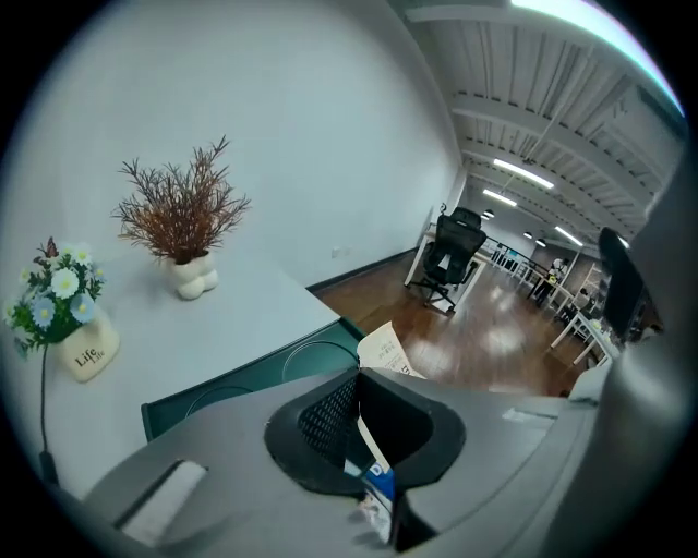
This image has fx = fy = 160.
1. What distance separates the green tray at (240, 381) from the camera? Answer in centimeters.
11.7 cm
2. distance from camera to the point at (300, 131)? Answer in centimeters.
69.1 cm
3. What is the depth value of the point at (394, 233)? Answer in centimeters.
216.9 cm
